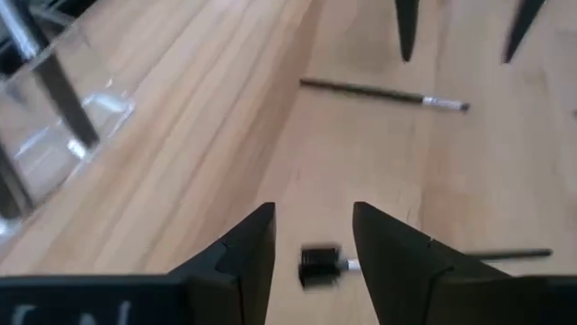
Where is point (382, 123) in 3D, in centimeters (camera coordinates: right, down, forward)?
(7.6, -3.1, 24.2)

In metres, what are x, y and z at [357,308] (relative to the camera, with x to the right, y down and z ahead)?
(0.040, 0.085, 0.172)

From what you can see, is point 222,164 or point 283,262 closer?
point 283,262

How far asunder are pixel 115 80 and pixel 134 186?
12.4cm

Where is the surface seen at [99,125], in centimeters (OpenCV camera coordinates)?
(-15.7, -3.1, 24.8)

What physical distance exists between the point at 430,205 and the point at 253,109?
0.510ft

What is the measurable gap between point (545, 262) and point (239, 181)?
0.203m

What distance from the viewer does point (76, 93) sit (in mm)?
227

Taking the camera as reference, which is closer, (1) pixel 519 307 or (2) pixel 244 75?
(1) pixel 519 307

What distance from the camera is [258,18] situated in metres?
0.322

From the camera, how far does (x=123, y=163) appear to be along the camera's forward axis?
0.232m

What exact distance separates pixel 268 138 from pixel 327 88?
73mm

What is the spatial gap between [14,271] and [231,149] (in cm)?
16.0

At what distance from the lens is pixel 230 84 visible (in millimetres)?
272

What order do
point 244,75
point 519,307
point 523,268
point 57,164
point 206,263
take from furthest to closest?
point 244,75 > point 57,164 > point 523,268 > point 206,263 > point 519,307

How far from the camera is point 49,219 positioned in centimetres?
20.9

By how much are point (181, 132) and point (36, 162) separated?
0.111 meters

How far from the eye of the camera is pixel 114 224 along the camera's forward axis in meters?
0.205

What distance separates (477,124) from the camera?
237mm

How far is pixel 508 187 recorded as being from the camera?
0.681ft

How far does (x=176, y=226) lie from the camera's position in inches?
7.98

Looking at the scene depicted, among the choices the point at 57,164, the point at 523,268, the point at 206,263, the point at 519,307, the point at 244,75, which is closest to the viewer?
the point at 519,307

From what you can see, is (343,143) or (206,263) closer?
(206,263)
